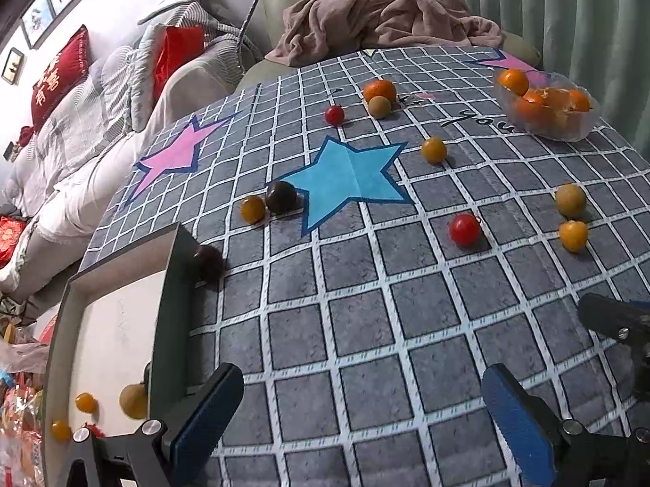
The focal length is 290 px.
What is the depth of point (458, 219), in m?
0.176
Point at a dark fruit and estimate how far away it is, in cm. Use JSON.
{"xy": [282, 194], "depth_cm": 21.6}
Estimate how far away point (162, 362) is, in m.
0.144
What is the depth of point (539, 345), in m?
0.140
